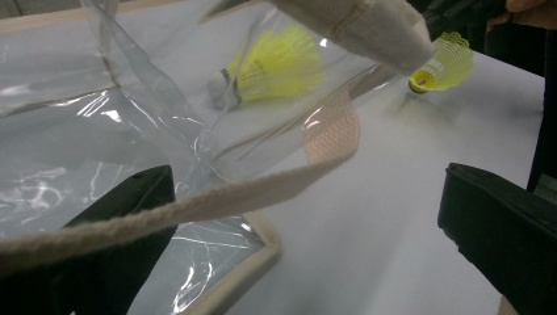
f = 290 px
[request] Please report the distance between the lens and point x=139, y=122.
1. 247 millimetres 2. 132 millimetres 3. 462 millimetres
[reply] 1
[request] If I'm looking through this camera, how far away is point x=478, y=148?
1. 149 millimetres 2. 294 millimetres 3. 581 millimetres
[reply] 2
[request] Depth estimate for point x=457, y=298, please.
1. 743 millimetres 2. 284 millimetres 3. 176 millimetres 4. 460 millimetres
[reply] 3
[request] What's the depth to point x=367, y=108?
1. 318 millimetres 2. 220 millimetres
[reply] 1
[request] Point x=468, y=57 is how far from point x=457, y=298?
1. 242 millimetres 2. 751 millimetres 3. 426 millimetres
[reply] 1
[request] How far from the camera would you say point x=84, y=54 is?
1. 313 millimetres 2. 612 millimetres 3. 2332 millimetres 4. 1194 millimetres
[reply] 1
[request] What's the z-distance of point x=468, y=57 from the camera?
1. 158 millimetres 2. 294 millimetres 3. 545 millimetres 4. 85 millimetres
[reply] 2
